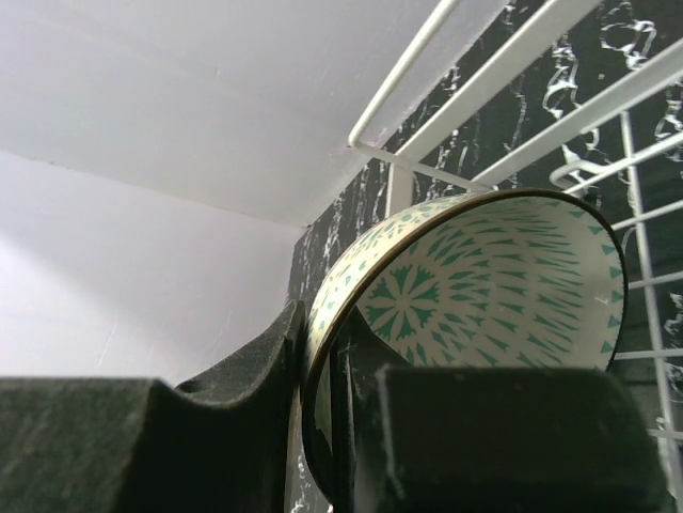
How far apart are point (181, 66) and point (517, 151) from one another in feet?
1.519

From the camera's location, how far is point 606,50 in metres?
0.252

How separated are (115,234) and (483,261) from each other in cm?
83.0

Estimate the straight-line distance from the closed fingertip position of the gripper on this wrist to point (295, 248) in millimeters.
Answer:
813

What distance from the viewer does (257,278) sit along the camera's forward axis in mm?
913

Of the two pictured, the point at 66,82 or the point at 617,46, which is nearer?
the point at 617,46

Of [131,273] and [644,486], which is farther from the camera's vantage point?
[131,273]

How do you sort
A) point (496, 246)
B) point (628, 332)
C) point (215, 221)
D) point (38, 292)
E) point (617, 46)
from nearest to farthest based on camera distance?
point (496, 246)
point (628, 332)
point (617, 46)
point (38, 292)
point (215, 221)

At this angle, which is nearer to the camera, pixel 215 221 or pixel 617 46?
pixel 617 46

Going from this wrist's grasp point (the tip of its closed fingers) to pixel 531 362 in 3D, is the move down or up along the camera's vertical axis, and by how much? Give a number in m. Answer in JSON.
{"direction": "down", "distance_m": 0.028}

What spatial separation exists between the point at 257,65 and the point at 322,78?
80 mm

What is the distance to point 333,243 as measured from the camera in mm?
689

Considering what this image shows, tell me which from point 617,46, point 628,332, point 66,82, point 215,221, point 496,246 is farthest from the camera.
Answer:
point 215,221

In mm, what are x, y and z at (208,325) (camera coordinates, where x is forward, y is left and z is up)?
(857, 273, -133)

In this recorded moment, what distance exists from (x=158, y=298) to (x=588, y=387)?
0.890 metres

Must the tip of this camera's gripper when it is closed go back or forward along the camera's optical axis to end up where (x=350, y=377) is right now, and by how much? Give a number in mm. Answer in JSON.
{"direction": "back", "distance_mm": 69}

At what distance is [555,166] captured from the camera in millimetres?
269

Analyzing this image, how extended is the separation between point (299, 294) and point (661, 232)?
66.6cm

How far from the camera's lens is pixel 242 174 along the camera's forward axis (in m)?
0.758

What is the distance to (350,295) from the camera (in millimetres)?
110

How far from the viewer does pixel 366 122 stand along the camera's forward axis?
205 millimetres

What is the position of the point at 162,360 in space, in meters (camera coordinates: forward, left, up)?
(0.813, 0.349, -0.195)

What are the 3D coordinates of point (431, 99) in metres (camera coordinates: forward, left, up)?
(0.467, -0.100, 0.179)

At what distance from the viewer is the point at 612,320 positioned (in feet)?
0.555

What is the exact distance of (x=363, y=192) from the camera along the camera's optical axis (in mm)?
606

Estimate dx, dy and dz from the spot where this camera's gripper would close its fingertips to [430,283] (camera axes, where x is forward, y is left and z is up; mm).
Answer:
(26, -45, 7)

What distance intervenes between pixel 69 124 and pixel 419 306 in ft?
2.418
